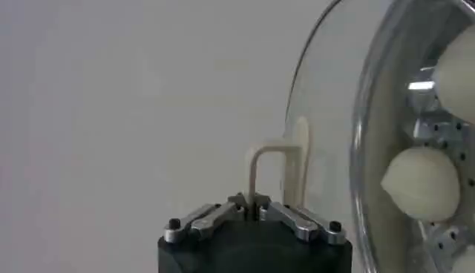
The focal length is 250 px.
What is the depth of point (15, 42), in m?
0.535
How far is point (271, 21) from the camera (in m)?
0.475
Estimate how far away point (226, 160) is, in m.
0.528
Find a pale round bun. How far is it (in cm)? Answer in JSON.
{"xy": [421, 185], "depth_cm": 23.2}
